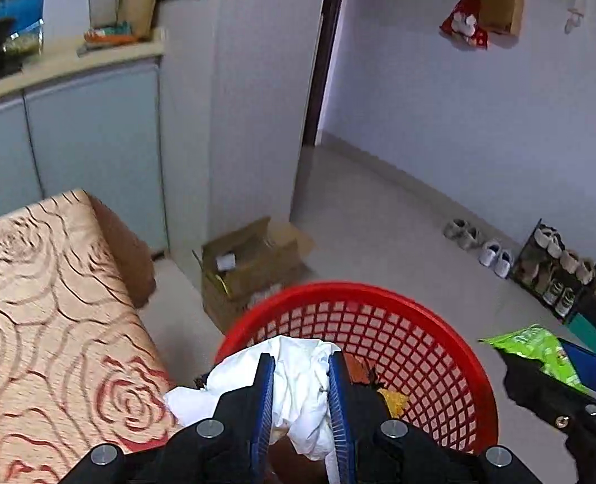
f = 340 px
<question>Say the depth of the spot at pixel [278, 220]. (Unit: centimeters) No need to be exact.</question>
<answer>114 centimetres</answer>
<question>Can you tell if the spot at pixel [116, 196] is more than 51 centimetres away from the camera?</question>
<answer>Yes</answer>
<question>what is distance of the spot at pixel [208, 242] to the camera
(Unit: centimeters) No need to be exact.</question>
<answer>97 centimetres</answer>
